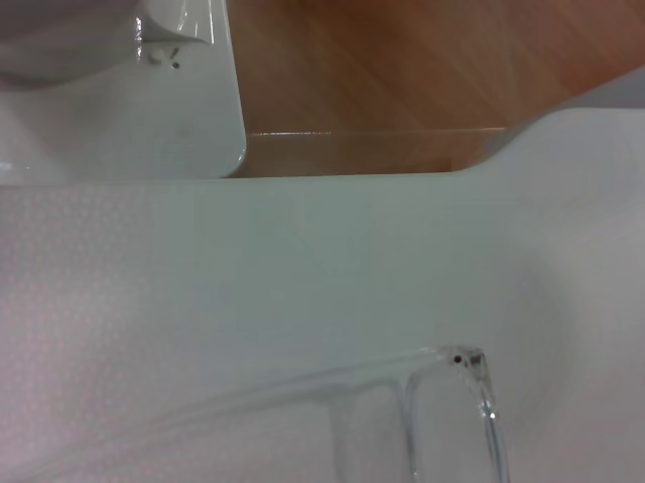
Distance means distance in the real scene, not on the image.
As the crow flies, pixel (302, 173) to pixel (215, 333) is 58 centimeters.
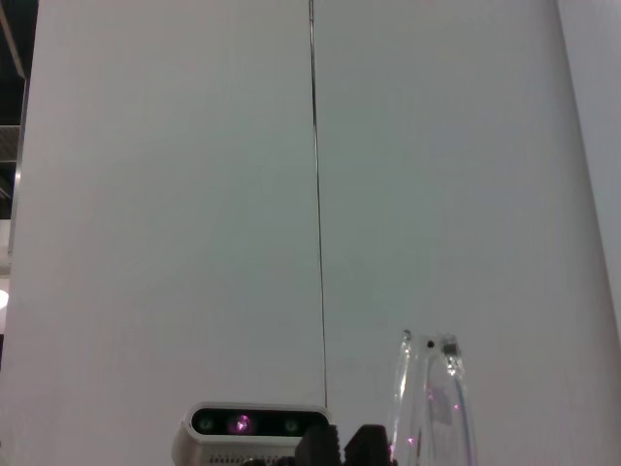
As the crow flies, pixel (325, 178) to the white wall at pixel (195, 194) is 16 centimeters.
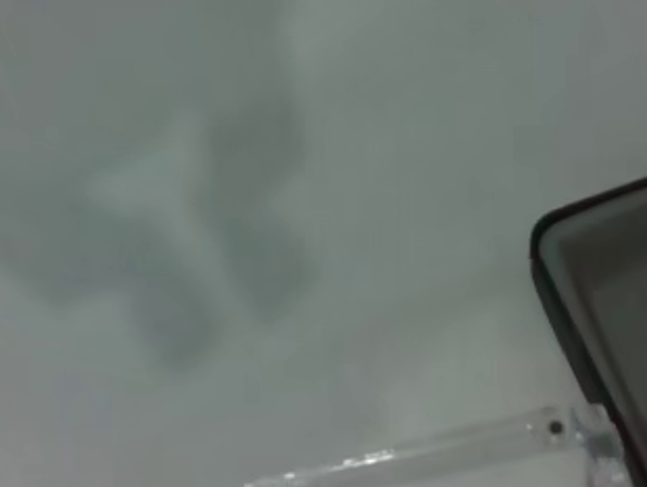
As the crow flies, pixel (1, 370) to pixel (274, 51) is 9 centimeters.
